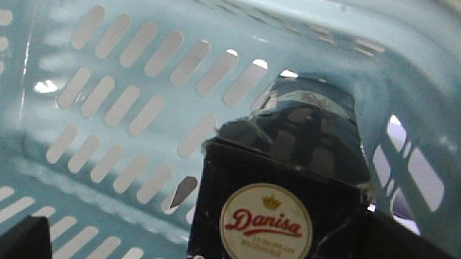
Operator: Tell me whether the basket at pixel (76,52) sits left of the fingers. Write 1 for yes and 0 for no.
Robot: 1
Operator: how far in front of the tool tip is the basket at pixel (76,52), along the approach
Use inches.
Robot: 8.4 inches forward.
